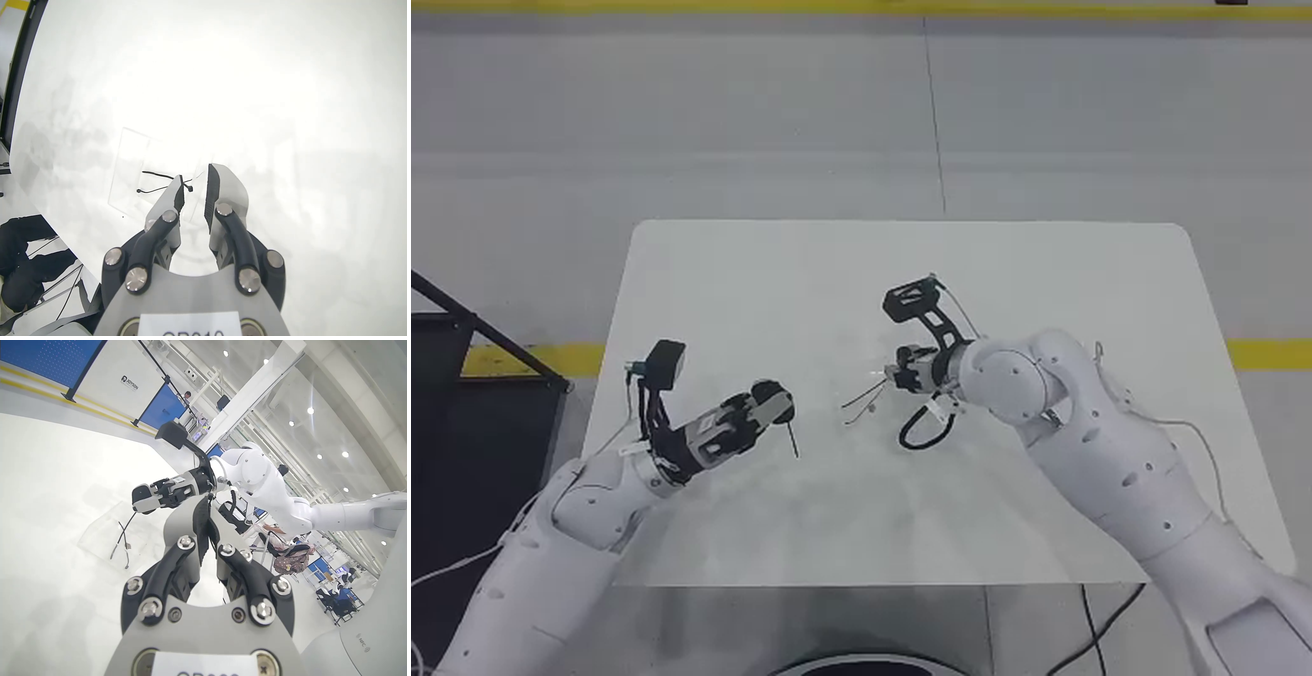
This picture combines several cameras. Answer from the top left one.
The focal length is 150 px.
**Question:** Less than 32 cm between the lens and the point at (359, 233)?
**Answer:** Yes.

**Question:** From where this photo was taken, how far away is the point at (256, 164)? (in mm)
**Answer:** About 164 mm.

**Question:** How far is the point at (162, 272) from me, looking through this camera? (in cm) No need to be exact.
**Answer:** It's roughly 6 cm from the lens.

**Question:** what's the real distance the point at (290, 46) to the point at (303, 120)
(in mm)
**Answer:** Best guess: 78 mm.

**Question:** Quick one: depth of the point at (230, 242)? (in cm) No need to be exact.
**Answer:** Its depth is about 7 cm.

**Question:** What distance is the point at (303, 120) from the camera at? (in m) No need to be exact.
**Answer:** Estimated at 0.14 m.

